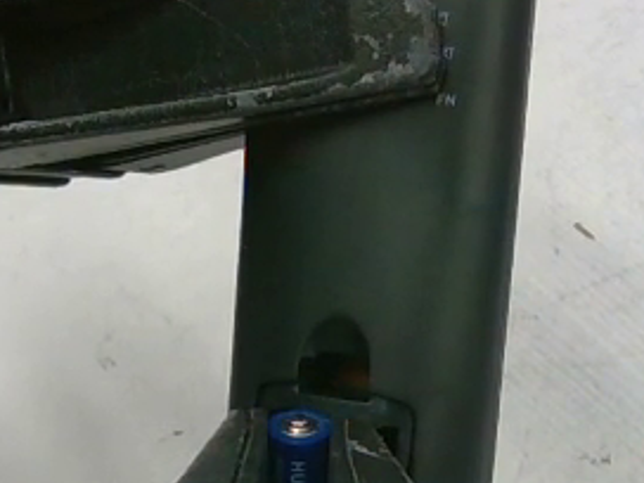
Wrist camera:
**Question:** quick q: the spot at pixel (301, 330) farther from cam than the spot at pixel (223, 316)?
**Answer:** nope

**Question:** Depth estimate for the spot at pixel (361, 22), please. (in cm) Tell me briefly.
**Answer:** Depth: 14.0 cm.

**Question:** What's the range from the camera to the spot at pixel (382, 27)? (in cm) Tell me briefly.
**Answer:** Looks like 13.9 cm.

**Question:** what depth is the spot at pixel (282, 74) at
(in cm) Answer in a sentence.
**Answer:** The camera is 14.4 cm from the spot at pixel (282, 74).

